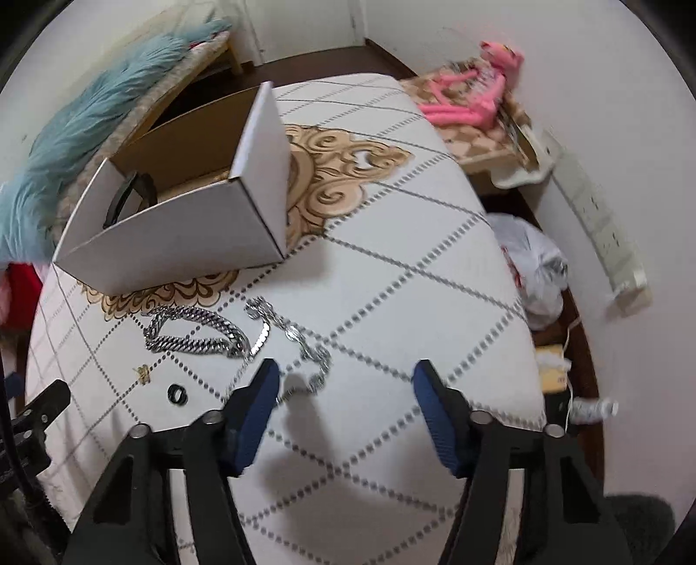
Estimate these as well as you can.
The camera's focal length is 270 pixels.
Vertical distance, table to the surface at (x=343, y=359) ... 0.0 cm.
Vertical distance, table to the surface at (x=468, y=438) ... 5.6 cm.
